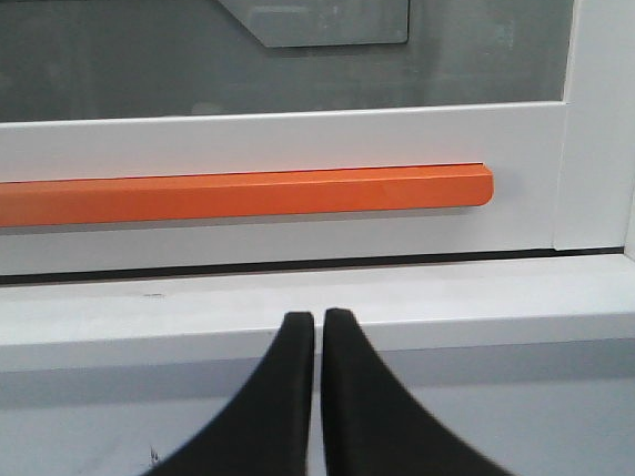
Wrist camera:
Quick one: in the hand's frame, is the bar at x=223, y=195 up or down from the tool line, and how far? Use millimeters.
down by 41 millimeters
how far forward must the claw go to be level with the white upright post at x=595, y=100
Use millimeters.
255 millimeters
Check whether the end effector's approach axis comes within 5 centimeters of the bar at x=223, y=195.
no
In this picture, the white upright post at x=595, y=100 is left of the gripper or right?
right
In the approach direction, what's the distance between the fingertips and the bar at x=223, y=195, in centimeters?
22.2 centimeters
